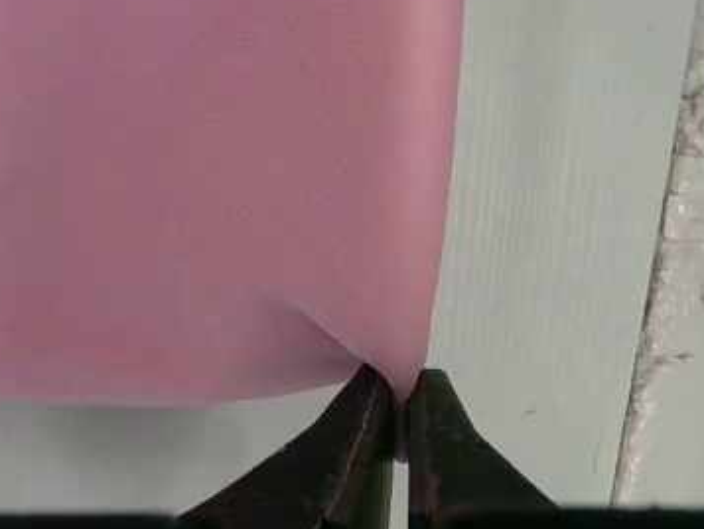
Tell me the distance between the camera and the surface at (12, 304). In cm, please.
Answer: 18.7
Tell me the distance between the camera and the surface at (0, 6). In cm, please.
Answer: 17.5
Tell me the distance between the camera and the surface at (584, 417). In cm, please.
Answer: 25.5
Tell me the distance between the camera and the surface at (527, 291). In cm, please.
Answer: 23.6
